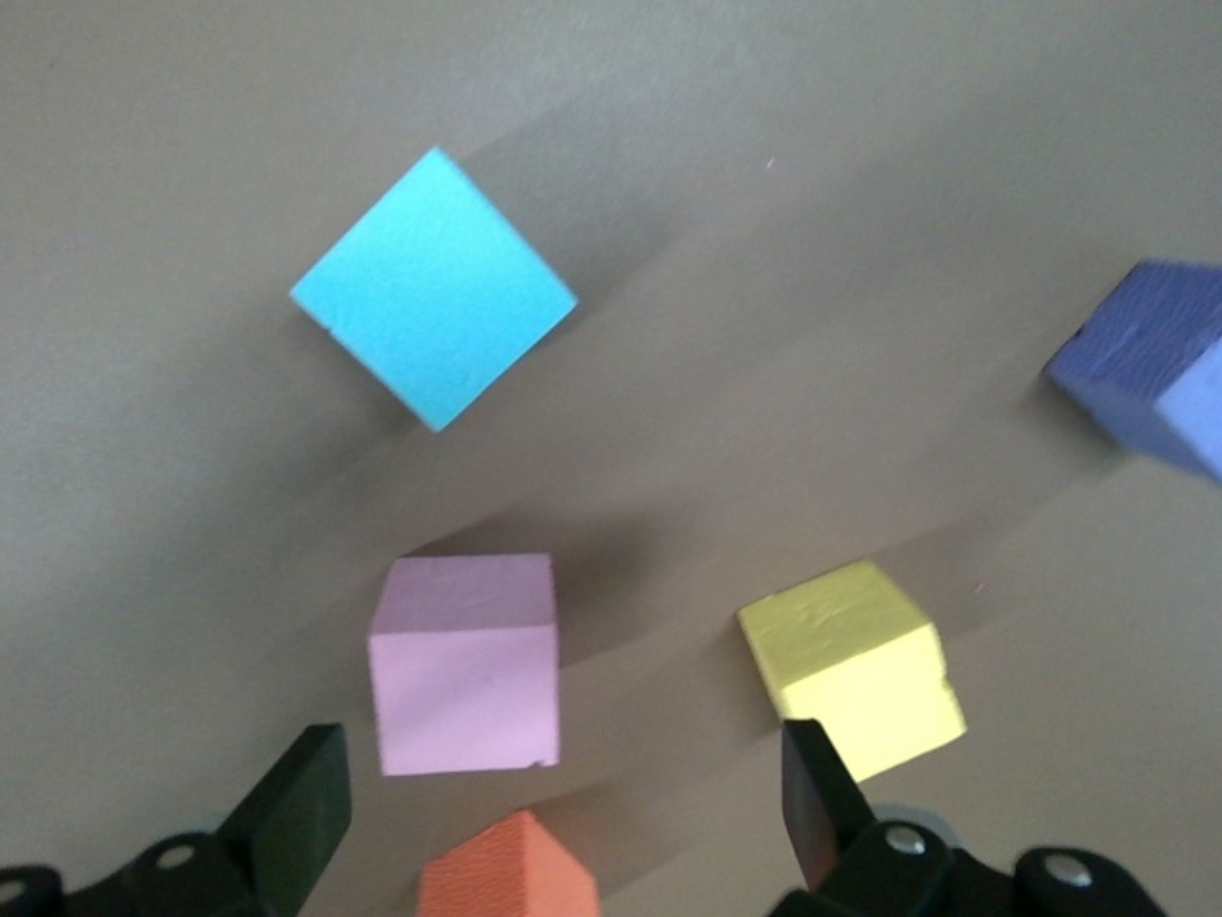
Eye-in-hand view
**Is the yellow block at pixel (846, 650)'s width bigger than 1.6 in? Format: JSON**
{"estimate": true}

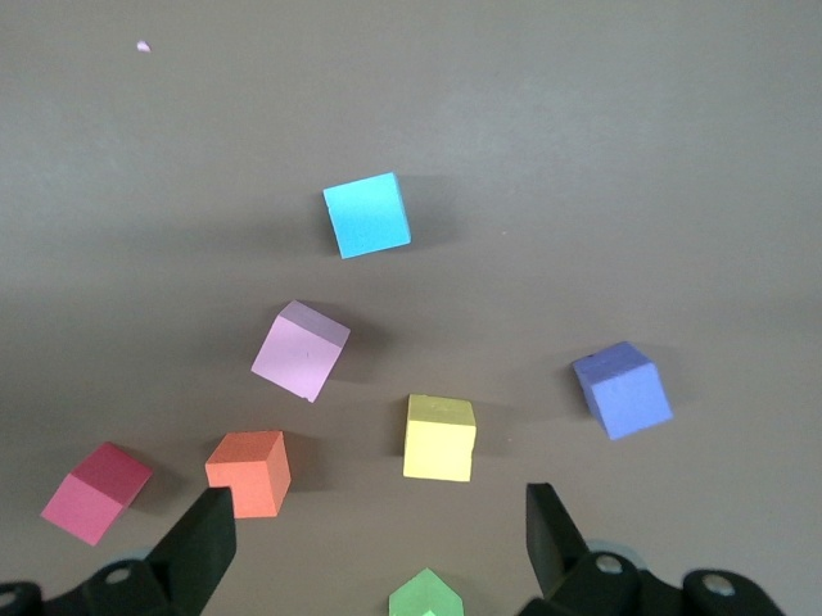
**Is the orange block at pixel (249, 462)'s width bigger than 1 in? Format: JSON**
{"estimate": true}

